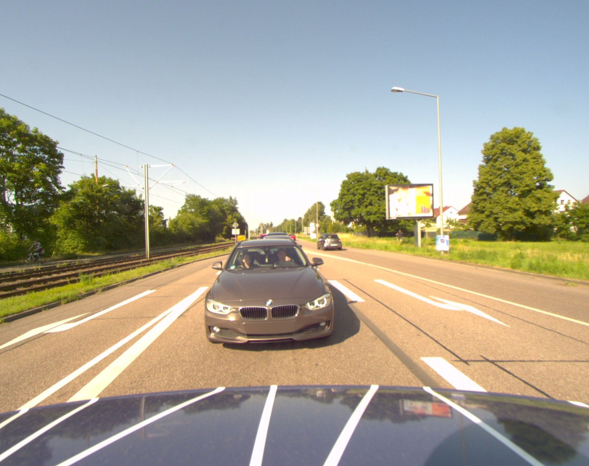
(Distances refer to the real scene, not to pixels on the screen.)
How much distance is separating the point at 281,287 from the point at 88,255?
31.7 metres

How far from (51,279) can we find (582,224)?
5154cm

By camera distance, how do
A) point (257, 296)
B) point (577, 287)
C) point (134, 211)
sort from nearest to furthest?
point (257, 296)
point (577, 287)
point (134, 211)

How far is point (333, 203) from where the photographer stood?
6681cm

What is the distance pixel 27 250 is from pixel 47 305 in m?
21.9

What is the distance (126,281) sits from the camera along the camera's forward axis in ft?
34.8

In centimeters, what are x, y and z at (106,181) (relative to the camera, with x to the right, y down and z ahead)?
(-2259, -615, 3420)

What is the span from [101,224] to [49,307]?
29.6 metres

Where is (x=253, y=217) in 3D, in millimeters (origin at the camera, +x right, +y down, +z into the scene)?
(-11319, -4104, 79429)

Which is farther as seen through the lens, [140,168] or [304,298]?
[140,168]

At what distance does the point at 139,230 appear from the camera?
3957 cm

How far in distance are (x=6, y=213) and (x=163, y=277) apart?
18.7m

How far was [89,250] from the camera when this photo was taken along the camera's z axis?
29963 millimetres

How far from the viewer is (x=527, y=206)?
123 ft

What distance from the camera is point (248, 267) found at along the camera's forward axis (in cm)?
578

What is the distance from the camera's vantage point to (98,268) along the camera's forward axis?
1740cm

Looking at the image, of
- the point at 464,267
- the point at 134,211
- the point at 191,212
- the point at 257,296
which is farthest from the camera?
the point at 191,212

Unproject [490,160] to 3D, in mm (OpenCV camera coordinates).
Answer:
(26187, -9707, 42215)

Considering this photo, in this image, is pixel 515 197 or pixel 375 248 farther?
pixel 515 197

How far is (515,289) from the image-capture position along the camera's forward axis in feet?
30.4

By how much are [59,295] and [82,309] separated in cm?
219

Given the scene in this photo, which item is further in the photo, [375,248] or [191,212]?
[191,212]

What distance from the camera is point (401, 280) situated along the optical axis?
34.6ft
